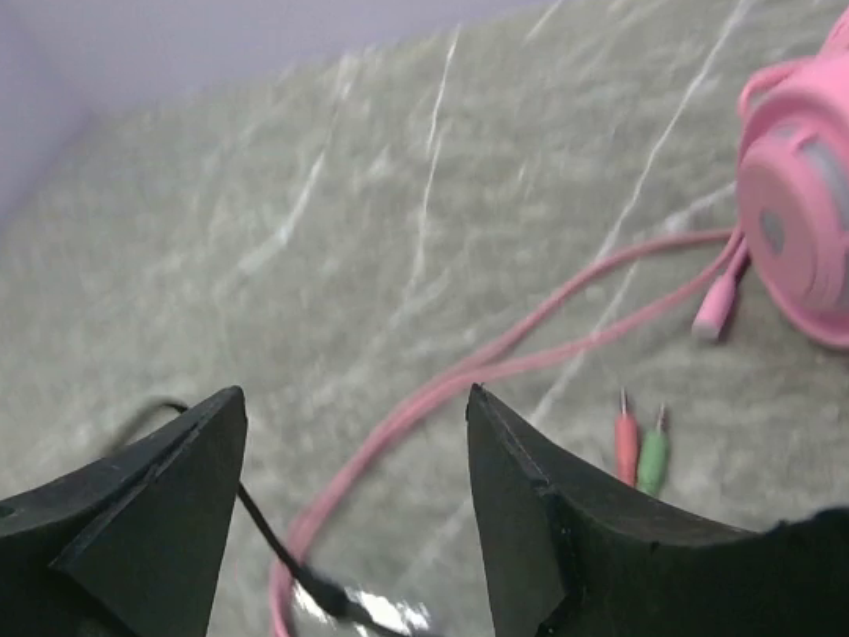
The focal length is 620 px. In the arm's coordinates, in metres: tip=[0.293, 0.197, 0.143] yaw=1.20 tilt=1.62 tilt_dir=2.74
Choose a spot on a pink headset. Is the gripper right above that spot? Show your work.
Pink headset: pixel (801, 107)
Spot straight below the gripper: (519, 590)
Offset right in the picture ≈ 0.141 m
Offset up in the picture ≈ 0.106 m
Picture right, in the arm's axes = (cos(yaw), sin(yaw)) = (cos(1.20), sin(1.20)) = (0.362, 0.932)
Picture up, in the arm's axes = (-sin(yaw), cos(yaw)) = (-0.932, 0.362)
Move = offset right × picture right + offset up × picture up = 0.141 × (0.362, 0.932) + 0.106 × (-0.932, 0.362) = (-0.048, 0.170) m
Goal = tip + move = (0.293, 0.197) + (-0.048, 0.170) = (0.245, 0.367) m
Distance to move = √((-0.048)² + 0.170²) = 0.177 m
Lined up (within 0.02 m)? 0.177 ≥ 0.02, so no
